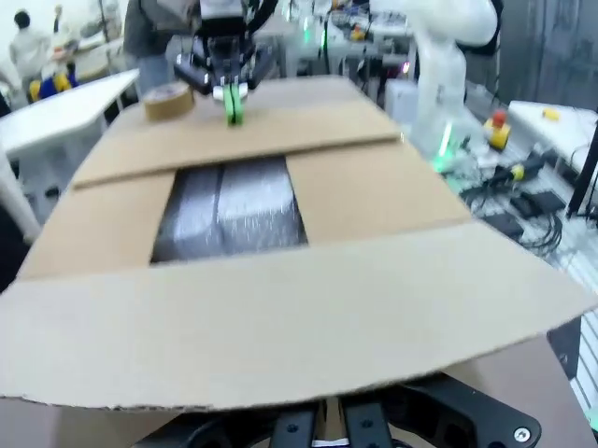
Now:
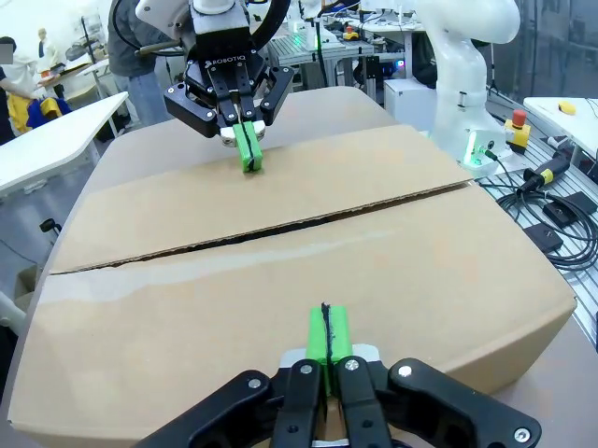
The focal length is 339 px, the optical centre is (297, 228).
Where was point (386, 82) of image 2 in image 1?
[388, 83]
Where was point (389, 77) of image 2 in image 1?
[392, 78]
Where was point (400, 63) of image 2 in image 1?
[405, 67]
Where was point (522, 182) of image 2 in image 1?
[492, 176]
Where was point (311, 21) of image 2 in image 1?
[320, 19]
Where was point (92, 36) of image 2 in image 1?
[108, 15]
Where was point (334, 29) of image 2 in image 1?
[343, 28]
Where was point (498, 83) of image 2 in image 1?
[501, 94]
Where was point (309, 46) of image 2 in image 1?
[316, 42]
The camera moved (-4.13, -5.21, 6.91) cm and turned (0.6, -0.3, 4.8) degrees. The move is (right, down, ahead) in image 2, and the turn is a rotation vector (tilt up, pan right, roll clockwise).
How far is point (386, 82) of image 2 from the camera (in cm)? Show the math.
In image 1: (388, 83)
Lens distortion: too large to triangulate
Depth: about 185.6 cm
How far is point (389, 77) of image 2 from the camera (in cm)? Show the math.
In image 1: (392, 78)
Lens distortion: too large to triangulate
Depth: about 206.1 cm
